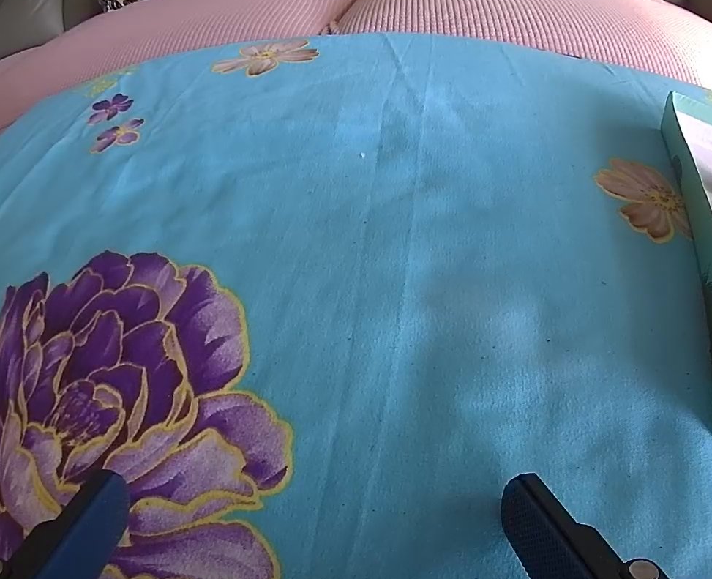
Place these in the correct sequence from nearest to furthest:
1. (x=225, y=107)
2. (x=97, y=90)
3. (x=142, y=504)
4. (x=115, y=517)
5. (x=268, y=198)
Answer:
(x=115, y=517) → (x=142, y=504) → (x=268, y=198) → (x=225, y=107) → (x=97, y=90)

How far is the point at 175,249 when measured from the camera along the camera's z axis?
19.5cm

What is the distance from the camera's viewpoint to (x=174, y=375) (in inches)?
5.87

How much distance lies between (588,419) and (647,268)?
0.282 feet

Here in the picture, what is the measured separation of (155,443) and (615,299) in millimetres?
181

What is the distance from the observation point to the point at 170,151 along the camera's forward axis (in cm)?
25.5

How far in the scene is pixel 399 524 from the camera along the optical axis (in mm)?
113

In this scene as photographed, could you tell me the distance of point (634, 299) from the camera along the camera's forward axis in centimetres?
16.0

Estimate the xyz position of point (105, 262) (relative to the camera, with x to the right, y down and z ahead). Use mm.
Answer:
(-119, -16, 192)

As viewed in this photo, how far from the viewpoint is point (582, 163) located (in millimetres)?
223

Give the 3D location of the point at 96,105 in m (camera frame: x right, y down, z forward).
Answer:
(-0.221, -0.169, 0.323)

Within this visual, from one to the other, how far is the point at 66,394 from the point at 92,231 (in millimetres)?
103

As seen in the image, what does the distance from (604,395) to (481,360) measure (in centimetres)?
4.7

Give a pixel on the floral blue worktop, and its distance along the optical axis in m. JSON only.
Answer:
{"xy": [377, 264], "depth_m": 0.179}

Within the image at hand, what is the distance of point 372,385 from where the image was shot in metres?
0.143

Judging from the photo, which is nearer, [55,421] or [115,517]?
[115,517]

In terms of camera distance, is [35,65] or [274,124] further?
[35,65]

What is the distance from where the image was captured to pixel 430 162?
0.225 meters
